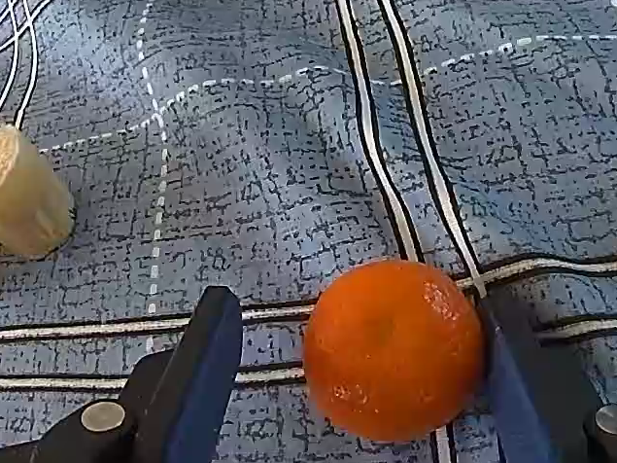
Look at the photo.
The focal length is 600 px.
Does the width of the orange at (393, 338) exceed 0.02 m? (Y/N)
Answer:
Y
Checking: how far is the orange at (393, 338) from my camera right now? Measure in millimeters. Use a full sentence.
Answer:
Measured from the camera, the orange at (393, 338) is 102 mm away.
